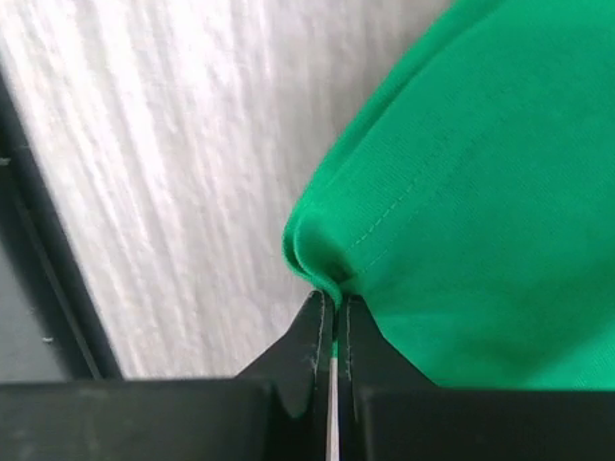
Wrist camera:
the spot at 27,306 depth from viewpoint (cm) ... 16.5
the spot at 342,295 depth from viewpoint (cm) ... 13.6
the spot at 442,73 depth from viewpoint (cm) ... 11.2
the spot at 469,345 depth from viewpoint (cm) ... 14.8
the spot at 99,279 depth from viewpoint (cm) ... 15.7
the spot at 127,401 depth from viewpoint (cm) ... 3.4
